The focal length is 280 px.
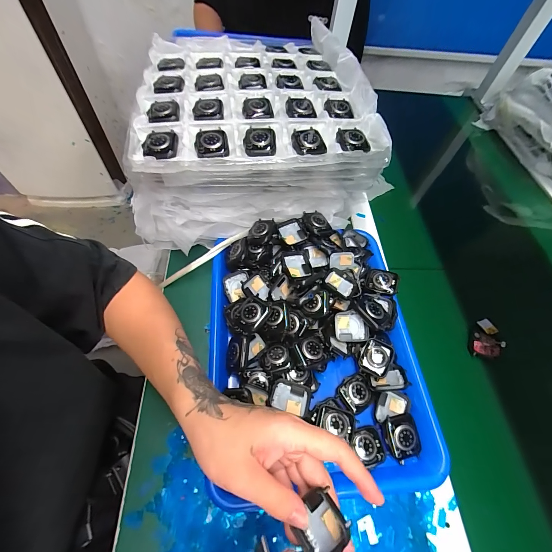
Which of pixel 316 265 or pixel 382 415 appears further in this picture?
pixel 316 265

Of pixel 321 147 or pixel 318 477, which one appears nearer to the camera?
pixel 318 477

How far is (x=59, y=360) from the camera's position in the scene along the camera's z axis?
0.886 ft

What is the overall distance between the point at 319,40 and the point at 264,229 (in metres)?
0.347

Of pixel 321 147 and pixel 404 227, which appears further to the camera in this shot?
pixel 404 227

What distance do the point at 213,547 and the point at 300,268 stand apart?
0.307m

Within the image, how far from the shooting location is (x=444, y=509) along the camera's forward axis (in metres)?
0.290

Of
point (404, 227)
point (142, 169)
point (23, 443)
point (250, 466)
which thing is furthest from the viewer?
point (404, 227)

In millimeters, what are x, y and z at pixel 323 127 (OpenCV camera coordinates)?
(61, -190, 358)

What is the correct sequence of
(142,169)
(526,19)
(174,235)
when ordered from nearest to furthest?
(142,169) < (174,235) < (526,19)

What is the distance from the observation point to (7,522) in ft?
0.731

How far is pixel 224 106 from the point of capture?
1.233 feet

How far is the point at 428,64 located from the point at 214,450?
5.157ft

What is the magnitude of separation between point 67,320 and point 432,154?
1.023 m

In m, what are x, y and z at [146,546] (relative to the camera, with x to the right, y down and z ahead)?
(-0.122, 0.254, 0.262)

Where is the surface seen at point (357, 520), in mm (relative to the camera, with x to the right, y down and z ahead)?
(82, 245, 280)

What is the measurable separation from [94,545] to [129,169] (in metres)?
0.394

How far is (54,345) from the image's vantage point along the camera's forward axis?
264mm

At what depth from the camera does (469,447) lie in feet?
1.469

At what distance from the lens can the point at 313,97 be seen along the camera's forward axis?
38.7cm

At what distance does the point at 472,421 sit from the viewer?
1.480 ft

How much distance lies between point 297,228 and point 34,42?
1161 mm

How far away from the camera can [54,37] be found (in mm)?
932
